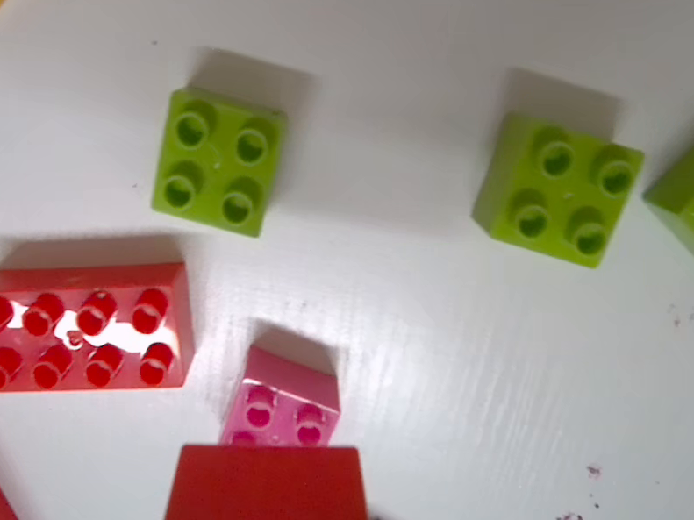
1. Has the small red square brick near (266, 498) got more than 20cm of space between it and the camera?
no
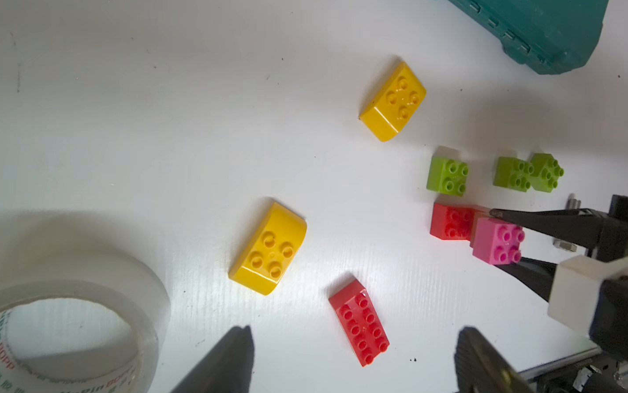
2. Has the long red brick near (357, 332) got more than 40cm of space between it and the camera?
no
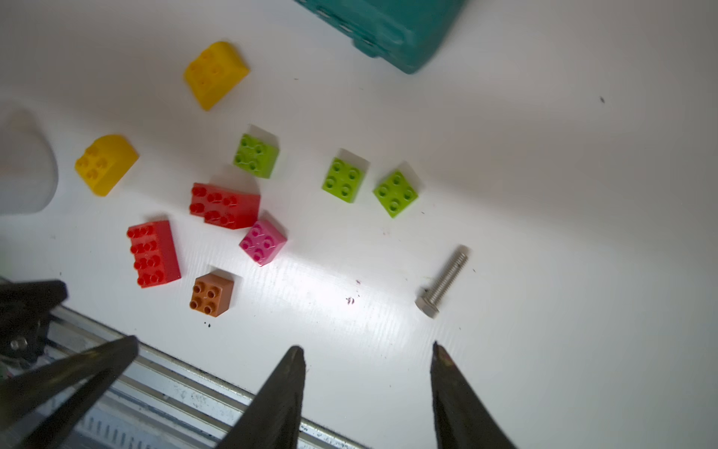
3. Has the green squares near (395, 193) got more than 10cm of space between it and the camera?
yes
